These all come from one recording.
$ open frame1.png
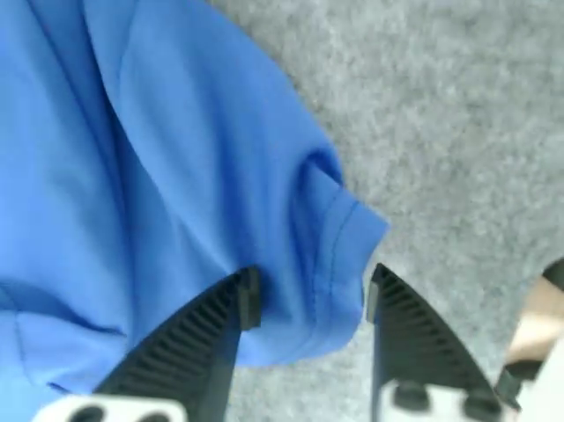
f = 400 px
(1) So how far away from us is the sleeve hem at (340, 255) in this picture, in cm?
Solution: 12.4
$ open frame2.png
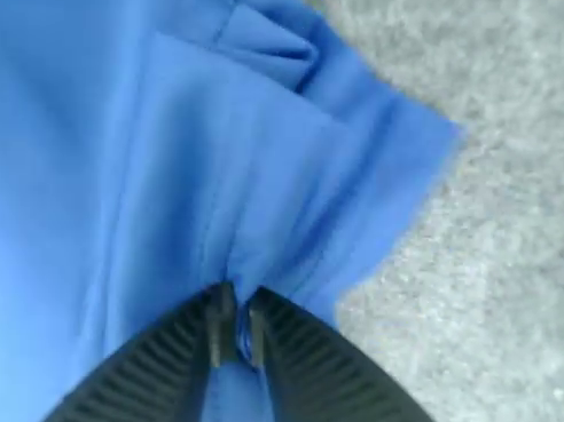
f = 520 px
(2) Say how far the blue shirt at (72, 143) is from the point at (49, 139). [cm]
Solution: 0.6
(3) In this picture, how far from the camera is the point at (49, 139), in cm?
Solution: 13.1
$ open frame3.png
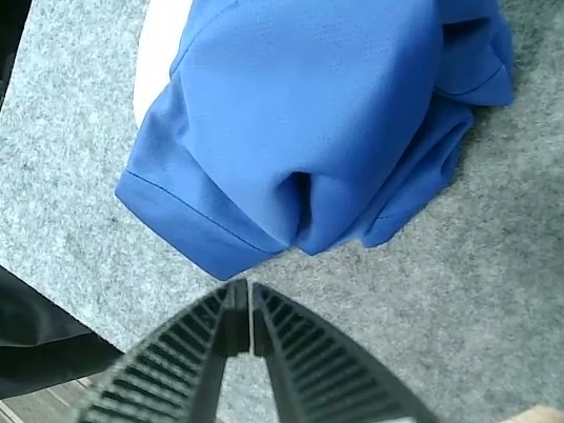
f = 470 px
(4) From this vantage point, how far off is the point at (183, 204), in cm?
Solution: 22.3
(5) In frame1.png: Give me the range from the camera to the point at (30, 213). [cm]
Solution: 11.9
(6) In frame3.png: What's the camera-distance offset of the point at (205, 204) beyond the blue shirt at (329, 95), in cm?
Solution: 7.4
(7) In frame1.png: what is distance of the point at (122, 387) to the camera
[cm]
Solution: 8.2
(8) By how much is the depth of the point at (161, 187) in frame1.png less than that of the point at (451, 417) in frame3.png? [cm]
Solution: 10.2
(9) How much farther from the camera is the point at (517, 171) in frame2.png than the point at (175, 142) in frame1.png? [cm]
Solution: 2.2
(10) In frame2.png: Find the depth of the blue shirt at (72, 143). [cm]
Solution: 13.1
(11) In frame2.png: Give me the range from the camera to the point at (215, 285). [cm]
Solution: 13.2
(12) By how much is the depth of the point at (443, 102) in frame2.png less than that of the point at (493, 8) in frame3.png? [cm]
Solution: 2.5
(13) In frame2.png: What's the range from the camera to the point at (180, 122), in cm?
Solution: 12.6
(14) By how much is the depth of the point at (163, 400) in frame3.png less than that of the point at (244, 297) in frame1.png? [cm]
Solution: 3.1
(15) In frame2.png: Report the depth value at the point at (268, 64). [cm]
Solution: 12.2
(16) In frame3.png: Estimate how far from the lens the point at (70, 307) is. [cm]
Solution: 33.8
